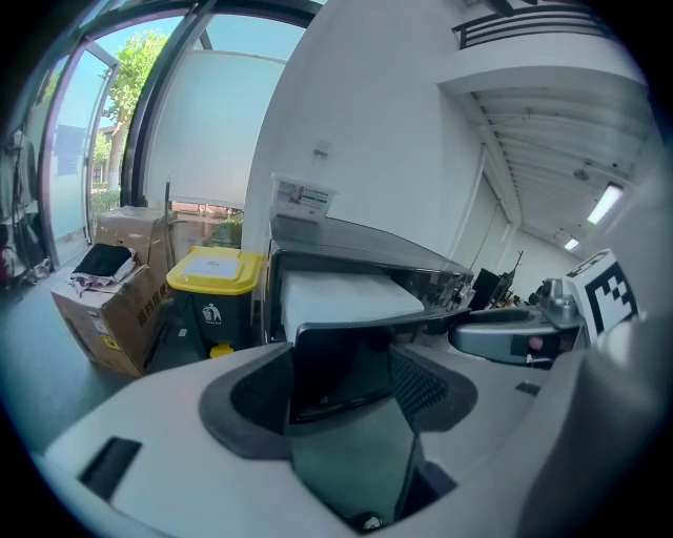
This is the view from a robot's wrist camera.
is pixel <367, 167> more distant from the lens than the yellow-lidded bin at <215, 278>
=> yep
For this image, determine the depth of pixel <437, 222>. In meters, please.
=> 1.518 m
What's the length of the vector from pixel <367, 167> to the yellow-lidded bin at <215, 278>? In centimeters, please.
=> 108.6 cm
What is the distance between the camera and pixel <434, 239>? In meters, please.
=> 1.614 m
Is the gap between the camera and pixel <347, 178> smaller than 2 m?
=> yep
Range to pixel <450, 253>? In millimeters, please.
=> 1892 mm
